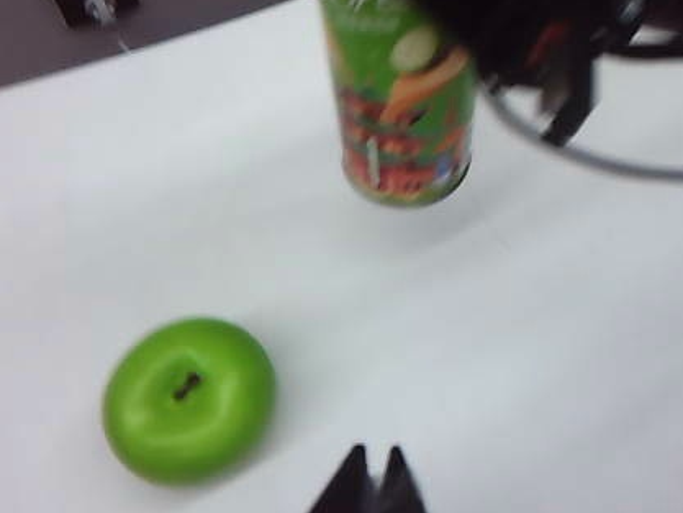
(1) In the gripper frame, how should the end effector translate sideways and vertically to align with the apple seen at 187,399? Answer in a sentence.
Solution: Move the gripper 11 centimetres to the left and 18 centimetres down.
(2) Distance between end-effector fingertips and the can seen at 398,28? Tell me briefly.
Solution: Roughly 20 centimetres.
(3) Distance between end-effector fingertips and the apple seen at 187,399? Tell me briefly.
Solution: Roughly 28 centimetres.
